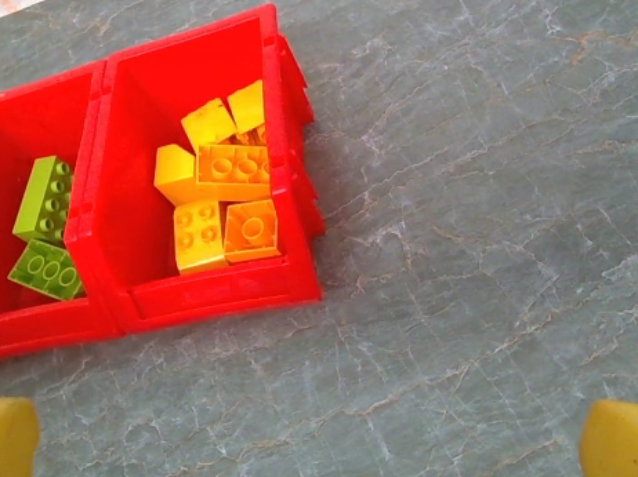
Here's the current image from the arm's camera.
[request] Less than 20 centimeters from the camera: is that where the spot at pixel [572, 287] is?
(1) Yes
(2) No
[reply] (2) No
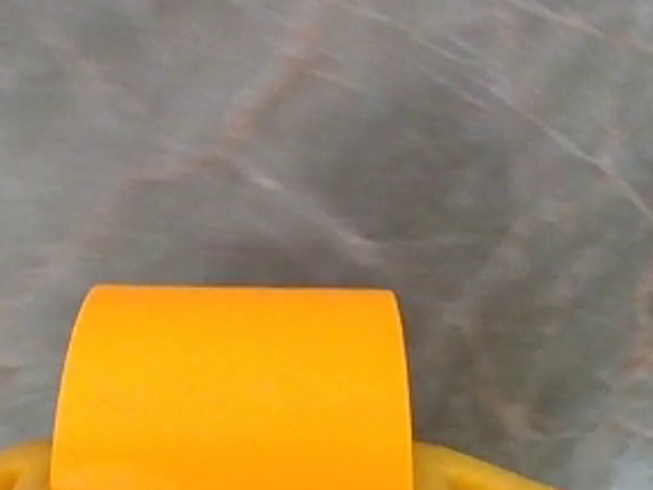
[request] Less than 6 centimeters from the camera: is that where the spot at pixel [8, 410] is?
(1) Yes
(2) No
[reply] (2) No
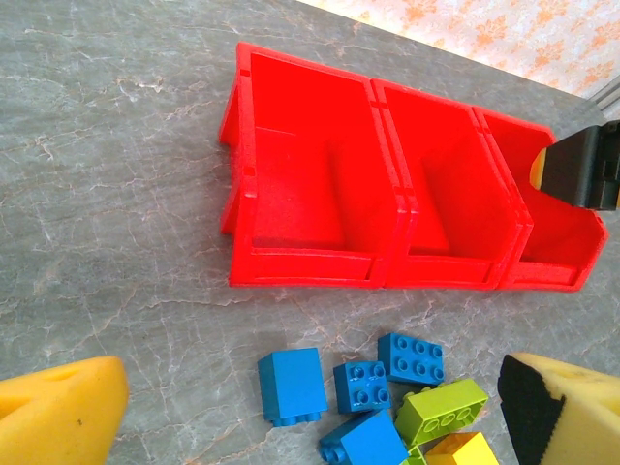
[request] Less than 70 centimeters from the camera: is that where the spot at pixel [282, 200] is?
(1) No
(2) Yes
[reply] (2) Yes
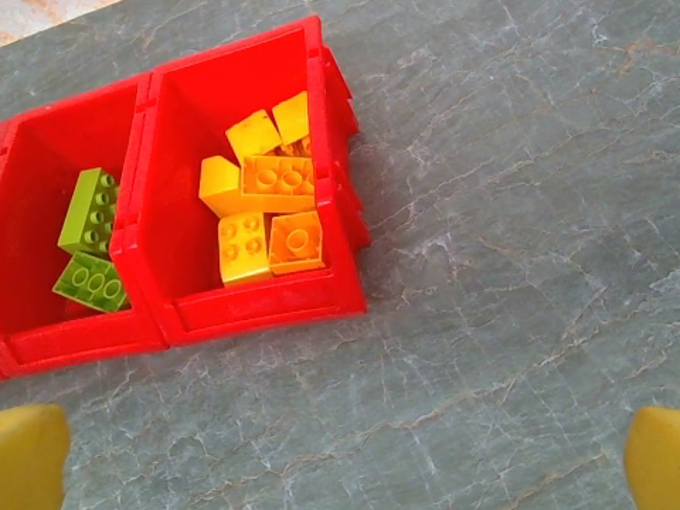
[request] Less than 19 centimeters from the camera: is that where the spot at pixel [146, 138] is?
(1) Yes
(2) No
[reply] (2) No
